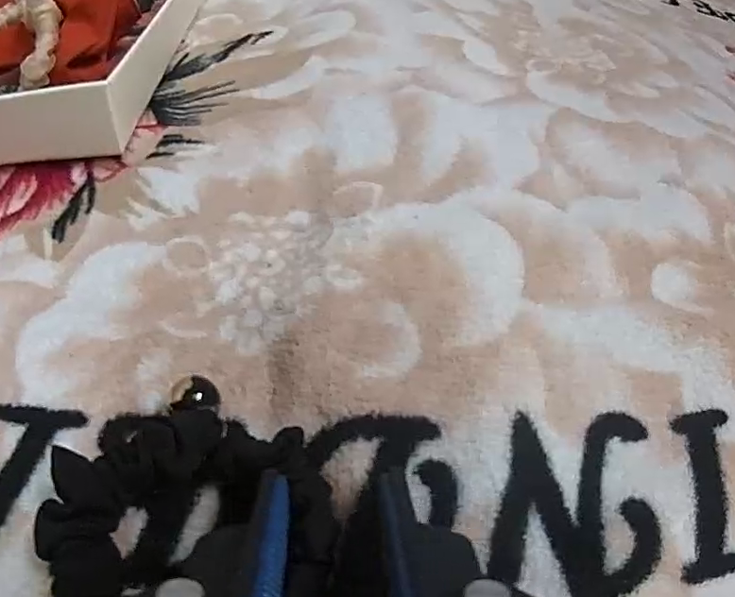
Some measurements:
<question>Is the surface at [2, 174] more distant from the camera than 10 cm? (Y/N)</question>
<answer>Y.</answer>
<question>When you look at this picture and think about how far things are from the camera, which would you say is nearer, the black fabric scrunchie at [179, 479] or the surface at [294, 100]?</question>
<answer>The black fabric scrunchie at [179, 479].</answer>
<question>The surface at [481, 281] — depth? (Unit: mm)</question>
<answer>171 mm.</answer>
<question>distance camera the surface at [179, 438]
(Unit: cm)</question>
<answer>12.7 cm.</answer>
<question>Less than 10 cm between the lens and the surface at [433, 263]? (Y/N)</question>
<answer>N.</answer>
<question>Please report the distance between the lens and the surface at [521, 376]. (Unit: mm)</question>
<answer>149 mm.</answer>
